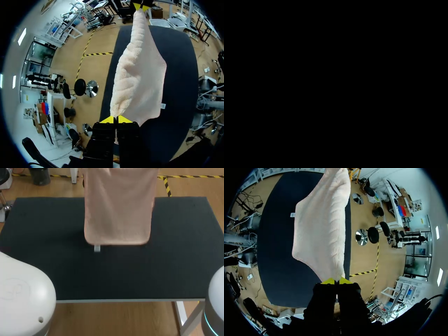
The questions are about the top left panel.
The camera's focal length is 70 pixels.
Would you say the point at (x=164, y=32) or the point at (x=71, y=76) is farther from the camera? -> The point at (x=71, y=76)
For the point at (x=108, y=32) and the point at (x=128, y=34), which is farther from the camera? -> The point at (x=108, y=32)
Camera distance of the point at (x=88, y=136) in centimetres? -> 132.1cm
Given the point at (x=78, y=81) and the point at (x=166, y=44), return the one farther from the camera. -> The point at (x=78, y=81)
